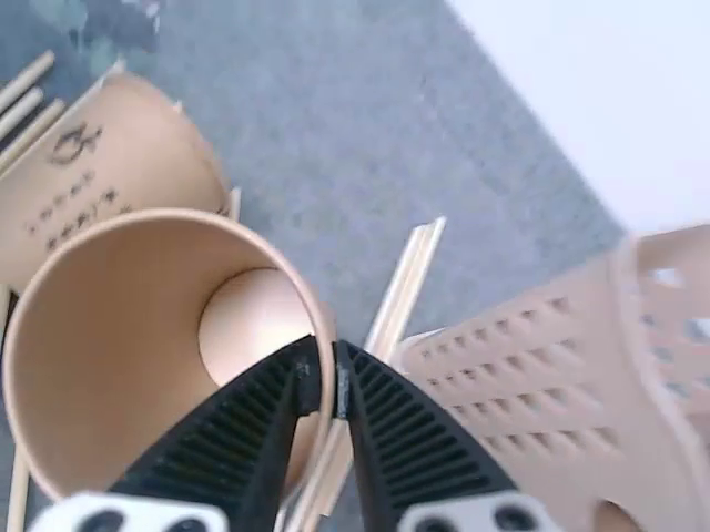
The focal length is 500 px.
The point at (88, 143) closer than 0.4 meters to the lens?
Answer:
yep
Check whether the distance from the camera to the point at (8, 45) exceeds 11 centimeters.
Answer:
yep
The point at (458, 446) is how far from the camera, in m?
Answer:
Roughly 0.093 meters from the viewpoint.
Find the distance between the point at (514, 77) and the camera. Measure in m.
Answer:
0.424 meters, roughly.
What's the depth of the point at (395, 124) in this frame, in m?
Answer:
The camera is 0.352 meters from the point at (395, 124).
